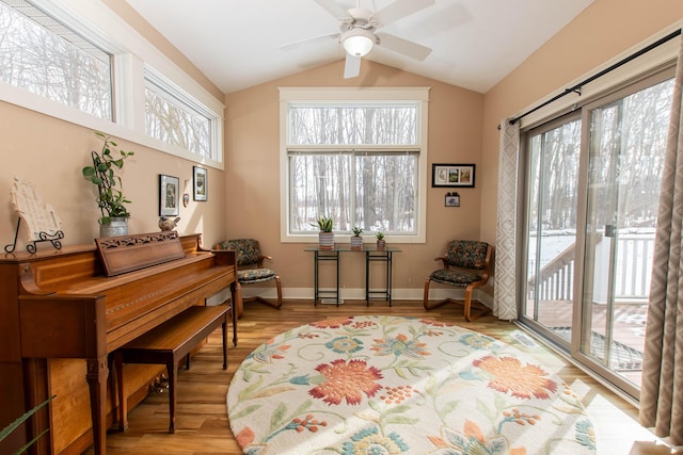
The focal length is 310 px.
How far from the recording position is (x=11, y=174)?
1.56 metres

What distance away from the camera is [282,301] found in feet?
13.7

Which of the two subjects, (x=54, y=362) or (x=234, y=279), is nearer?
(x=54, y=362)

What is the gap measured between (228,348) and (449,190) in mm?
3377

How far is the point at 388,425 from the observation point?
1.77 m

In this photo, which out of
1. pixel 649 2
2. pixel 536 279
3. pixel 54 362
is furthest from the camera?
pixel 536 279

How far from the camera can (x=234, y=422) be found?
1.81 metres

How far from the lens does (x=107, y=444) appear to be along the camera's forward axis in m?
1.67

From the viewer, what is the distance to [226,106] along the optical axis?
421 cm

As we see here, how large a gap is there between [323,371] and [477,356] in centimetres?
133

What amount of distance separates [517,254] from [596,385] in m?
1.50

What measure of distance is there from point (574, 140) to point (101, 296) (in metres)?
3.60

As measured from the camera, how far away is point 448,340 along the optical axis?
2.94 metres

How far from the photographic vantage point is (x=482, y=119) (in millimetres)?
4234

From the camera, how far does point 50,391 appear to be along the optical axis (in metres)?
1.38

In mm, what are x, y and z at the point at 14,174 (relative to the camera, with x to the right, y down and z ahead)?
(-1685, -275, 1571)

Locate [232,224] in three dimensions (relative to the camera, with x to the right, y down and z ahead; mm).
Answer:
(-1549, -45, 4320)

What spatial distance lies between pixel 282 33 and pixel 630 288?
12.4 feet

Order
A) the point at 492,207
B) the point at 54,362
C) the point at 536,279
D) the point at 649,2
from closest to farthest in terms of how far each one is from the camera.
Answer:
the point at 54,362
the point at 649,2
the point at 536,279
the point at 492,207

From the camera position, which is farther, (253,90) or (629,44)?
(253,90)

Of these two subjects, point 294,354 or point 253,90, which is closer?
point 294,354

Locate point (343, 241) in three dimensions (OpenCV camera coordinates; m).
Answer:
(0.02, 0.20, 4.36)

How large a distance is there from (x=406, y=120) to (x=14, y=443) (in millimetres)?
4538
